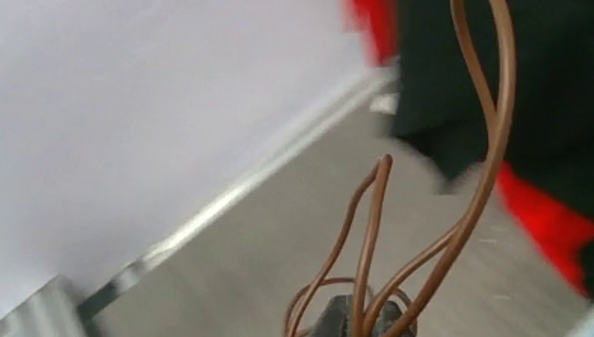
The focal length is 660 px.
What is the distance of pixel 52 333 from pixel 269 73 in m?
0.357

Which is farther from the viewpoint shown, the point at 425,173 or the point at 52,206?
the point at 52,206

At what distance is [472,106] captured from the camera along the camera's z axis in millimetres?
271

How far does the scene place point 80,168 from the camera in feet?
2.287

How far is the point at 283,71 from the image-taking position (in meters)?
0.762

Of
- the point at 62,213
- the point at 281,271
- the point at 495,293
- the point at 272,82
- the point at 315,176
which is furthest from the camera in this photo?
the point at 272,82

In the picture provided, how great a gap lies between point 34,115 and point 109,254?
0.605 feet

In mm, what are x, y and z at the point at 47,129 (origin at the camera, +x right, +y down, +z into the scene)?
(-236, -35, 664)

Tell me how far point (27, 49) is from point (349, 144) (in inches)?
12.06

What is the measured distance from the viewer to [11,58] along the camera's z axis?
2.036ft

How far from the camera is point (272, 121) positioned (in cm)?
78.4

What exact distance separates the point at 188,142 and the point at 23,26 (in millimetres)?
200

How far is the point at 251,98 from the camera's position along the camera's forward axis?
75.6cm

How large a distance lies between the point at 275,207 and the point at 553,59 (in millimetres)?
417

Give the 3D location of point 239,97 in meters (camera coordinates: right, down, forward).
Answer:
(-0.061, -0.077, 0.750)

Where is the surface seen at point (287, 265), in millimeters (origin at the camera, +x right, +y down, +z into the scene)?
(-7, 90, 602)

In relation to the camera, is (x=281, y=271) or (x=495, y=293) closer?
(x=495, y=293)

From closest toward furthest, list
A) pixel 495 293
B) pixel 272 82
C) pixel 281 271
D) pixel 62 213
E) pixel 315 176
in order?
pixel 495 293 → pixel 281 271 → pixel 315 176 → pixel 62 213 → pixel 272 82

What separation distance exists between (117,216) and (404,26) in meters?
0.540

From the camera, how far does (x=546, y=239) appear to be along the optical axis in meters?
0.483

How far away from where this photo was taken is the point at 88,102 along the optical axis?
671mm

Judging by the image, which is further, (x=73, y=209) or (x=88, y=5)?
(x=73, y=209)

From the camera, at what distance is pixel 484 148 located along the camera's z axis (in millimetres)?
286
